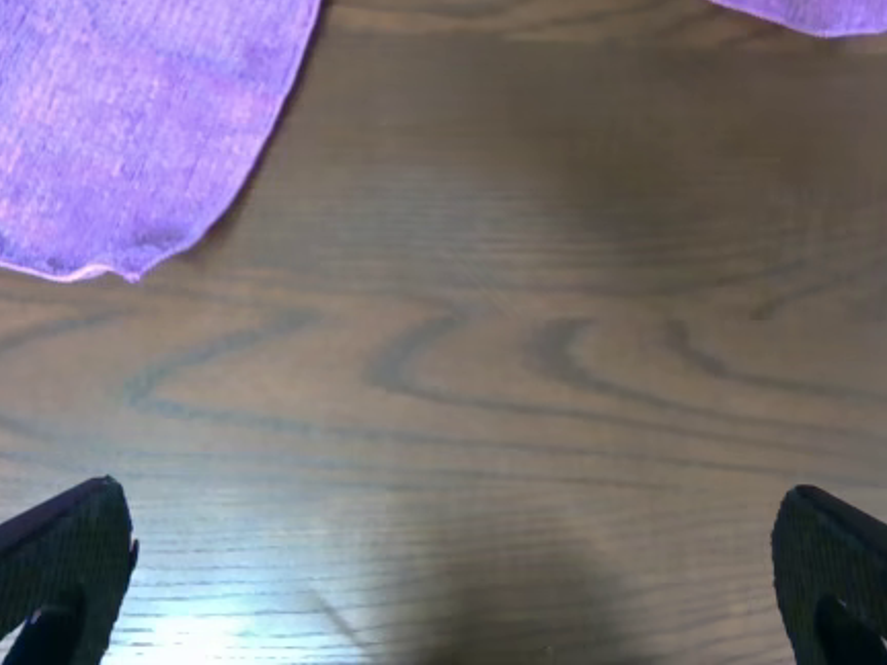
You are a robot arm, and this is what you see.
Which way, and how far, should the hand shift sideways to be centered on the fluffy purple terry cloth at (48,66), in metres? left: 0.244 m
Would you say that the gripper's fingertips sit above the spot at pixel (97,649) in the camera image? yes
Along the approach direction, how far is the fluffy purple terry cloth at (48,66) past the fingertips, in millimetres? 348 mm
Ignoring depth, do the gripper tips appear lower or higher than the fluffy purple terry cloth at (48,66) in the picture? lower
